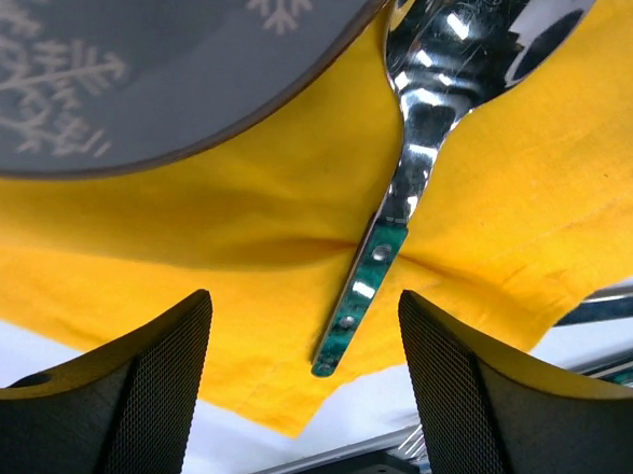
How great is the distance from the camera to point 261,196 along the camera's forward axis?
0.141m

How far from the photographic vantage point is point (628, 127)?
4.77 inches

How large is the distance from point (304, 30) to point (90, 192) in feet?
0.296

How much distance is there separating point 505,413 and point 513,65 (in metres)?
0.080

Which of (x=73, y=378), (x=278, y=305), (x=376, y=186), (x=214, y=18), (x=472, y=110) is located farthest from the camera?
(x=278, y=305)

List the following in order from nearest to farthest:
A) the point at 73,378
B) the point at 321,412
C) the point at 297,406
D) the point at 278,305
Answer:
the point at 73,378, the point at 278,305, the point at 297,406, the point at 321,412

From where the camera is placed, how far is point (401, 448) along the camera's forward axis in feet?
1.047

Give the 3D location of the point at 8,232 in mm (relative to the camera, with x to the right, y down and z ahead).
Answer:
(-107, -2, 145)

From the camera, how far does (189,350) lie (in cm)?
12.0

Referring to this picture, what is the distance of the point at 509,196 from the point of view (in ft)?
0.457

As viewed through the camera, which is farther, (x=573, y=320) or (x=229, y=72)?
(x=573, y=320)

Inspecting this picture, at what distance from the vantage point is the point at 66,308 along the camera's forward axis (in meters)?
0.185

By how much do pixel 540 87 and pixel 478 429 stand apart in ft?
0.289

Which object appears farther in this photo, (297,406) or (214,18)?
(297,406)

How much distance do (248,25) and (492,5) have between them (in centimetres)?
5.3

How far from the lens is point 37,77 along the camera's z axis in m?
0.104

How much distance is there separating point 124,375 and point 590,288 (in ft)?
0.563

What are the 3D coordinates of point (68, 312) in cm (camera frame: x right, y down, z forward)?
(-11.1, 3.4, 18.6)

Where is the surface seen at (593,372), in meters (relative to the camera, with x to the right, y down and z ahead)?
(0.147, 0.072, 0.222)

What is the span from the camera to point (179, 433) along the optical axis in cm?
11.0

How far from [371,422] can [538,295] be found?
0.162 m

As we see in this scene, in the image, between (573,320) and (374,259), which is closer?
(374,259)

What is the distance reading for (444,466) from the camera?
3.99 inches
